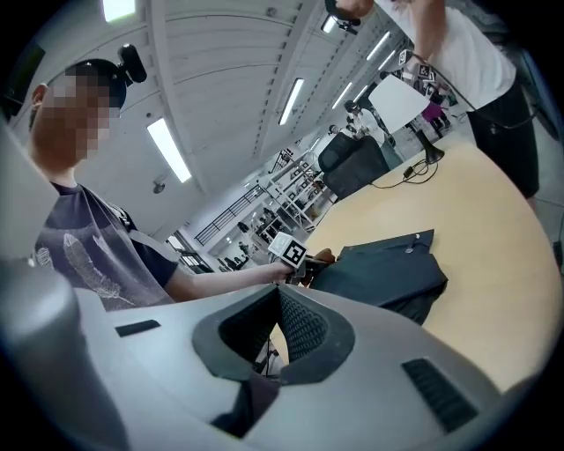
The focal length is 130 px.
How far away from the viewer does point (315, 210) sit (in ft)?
12.549

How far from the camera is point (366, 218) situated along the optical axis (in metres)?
0.540

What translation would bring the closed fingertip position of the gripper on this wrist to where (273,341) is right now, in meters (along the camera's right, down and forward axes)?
(-0.018, 0.365, 0.271)

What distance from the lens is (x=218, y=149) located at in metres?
2.539

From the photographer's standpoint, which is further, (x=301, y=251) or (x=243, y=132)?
(x=243, y=132)

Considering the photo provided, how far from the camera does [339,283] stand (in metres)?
0.322

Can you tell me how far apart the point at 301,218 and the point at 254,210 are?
1.435 meters

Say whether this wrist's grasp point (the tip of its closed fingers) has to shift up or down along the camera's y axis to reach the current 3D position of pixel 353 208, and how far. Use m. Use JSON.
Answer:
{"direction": "up", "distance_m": 0.140}

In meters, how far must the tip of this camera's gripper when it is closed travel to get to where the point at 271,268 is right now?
0.259

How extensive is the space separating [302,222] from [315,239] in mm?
3082

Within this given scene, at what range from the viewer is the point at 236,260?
12.329 ft

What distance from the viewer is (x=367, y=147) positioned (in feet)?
2.377

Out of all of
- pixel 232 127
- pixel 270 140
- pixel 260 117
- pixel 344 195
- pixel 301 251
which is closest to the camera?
pixel 301 251

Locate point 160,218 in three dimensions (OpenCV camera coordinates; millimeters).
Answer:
(-2886, -118, 2560)

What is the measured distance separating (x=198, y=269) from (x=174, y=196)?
2.055 m

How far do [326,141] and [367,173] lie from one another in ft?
14.510

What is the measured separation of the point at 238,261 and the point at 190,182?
8.100 ft

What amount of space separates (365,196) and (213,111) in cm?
250.0

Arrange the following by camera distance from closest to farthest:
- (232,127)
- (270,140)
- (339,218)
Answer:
1. (339,218)
2. (232,127)
3. (270,140)

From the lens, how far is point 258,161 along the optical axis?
12.846 ft

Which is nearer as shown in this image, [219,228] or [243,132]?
[243,132]

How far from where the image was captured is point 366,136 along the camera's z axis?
2.291ft

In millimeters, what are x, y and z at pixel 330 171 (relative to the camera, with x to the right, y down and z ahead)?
(412, -425, 1017)

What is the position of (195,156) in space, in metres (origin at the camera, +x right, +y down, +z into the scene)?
(-1.648, -1.283, 2.146)

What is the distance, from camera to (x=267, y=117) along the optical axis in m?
2.695

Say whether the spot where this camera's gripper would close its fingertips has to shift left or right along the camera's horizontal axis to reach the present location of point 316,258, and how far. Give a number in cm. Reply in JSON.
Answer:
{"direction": "right", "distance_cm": 12.6}

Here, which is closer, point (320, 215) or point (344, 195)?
point (344, 195)
